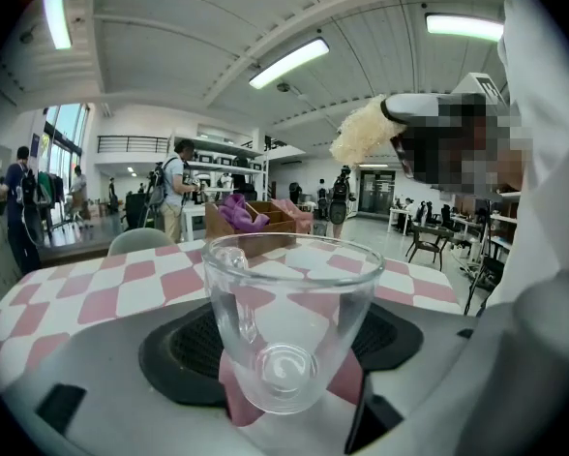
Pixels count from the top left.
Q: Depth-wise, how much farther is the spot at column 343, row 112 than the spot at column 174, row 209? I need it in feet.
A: About 3.1 feet.
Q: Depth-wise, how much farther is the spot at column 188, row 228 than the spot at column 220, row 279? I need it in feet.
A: About 4.4 feet.
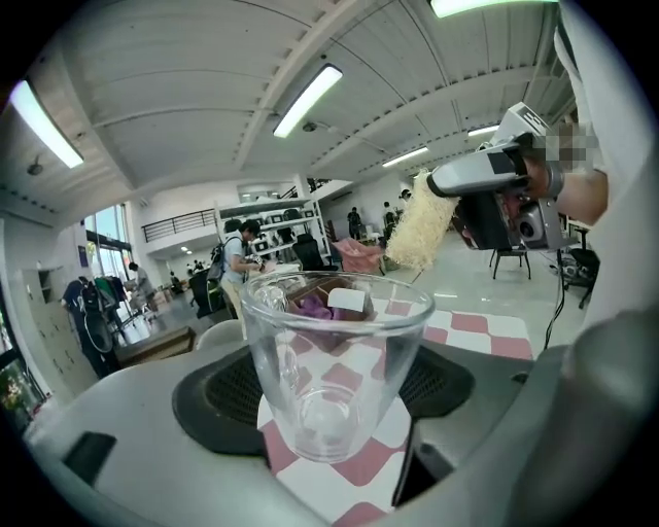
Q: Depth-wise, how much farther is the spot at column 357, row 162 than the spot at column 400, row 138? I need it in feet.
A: About 3.5 feet.
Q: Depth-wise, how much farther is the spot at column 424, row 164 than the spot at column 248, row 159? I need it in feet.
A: About 7.1 feet.
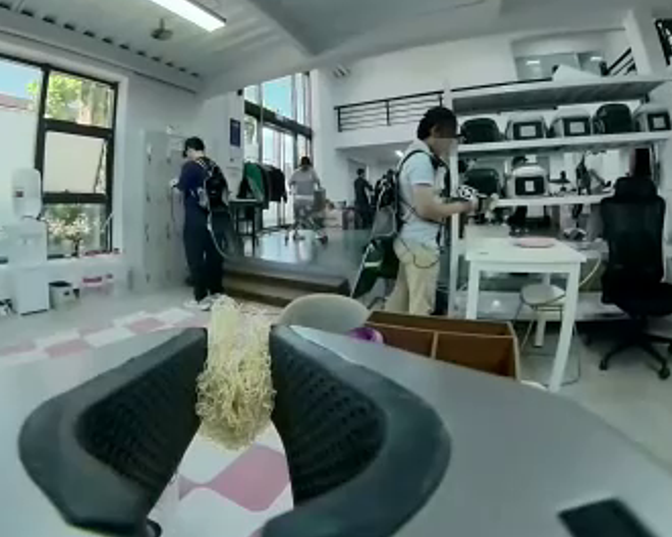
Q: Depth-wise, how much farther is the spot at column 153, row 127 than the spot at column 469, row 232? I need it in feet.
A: About 1.5 feet.
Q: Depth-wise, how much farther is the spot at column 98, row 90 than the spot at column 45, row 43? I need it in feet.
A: About 3.1 feet.
